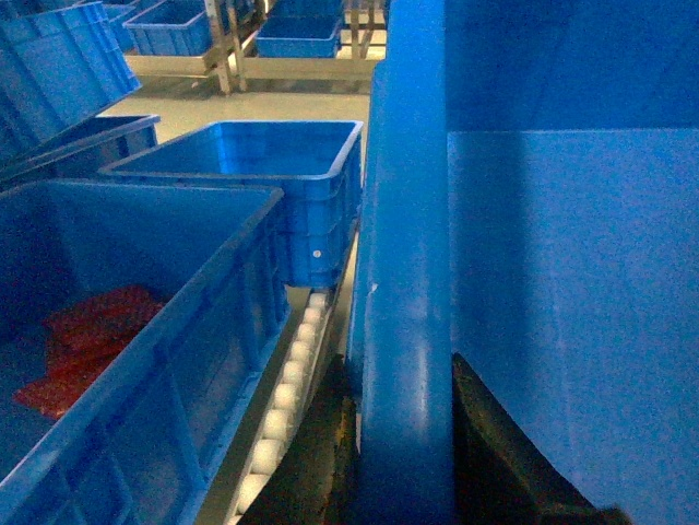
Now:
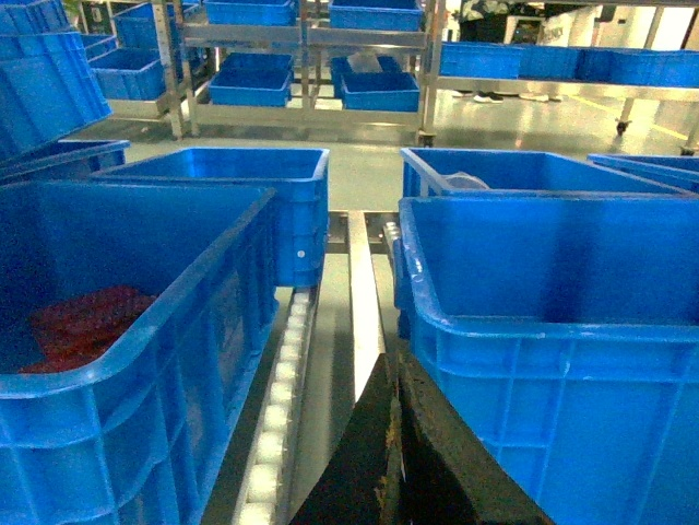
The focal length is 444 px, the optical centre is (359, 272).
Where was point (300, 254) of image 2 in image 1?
[316, 254]
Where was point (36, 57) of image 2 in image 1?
[54, 36]
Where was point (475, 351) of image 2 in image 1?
hidden
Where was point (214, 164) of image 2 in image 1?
[244, 139]
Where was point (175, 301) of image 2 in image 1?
[100, 399]
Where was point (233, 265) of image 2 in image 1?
[211, 304]
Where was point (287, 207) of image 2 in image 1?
[302, 205]
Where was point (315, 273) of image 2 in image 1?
[332, 274]
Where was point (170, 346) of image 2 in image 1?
[98, 447]
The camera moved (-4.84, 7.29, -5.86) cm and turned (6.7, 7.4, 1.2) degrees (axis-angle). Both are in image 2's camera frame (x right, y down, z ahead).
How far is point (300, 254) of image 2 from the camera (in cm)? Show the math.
Same point in image 1: (316, 254)
Lens distortion: small
Corrected for the turn = (316, 254) rotated by (-6.7, -7.4, -1.2) degrees = (257, 308)
Disparity in y = 308 - 254 = 54 px
Pixels from centre = 308 - 272 = 36 px
Depth = (focal length * move down - pixels from centre * move ahead) / disparity = (444 * 7.29 - 36 * (-5.86)) / 54 = (3236.76 - (-210.96)) / 54 = 3447.72 / 54 = 63.8 cm
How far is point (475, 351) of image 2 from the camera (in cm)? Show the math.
Same point in image 1: hidden, so can't triangulate
Depth by eye ~ 23.7 cm
